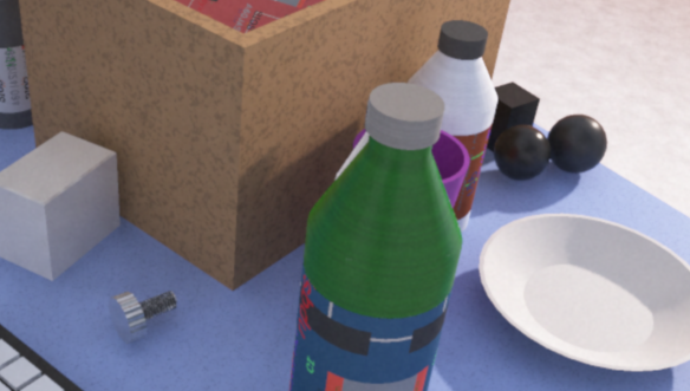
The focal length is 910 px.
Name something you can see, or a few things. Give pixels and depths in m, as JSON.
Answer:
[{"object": "plate", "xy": [598, 292], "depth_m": 0.608}]

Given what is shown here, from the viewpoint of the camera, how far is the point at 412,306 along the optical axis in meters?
0.384

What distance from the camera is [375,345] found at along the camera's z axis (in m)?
0.394

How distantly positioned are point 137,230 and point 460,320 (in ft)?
0.731

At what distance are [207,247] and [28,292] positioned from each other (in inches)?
4.42

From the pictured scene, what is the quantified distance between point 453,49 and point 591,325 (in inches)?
7.66

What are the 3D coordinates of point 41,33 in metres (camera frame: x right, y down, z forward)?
(-0.197, -0.105, 0.593)

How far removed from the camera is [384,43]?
589 mm

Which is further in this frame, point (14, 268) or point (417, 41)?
point (417, 41)

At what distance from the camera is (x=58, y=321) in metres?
0.536

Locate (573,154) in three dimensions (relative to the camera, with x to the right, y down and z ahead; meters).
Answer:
(0.174, -0.031, 0.703)

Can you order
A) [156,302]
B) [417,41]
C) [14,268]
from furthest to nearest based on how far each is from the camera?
[417,41], [14,268], [156,302]

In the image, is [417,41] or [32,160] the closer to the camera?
[32,160]

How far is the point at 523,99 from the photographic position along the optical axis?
0.726 meters

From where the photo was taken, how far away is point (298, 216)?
0.599 meters

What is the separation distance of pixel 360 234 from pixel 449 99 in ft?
0.757

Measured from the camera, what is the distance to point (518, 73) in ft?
9.123

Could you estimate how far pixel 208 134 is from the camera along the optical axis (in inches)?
20.67
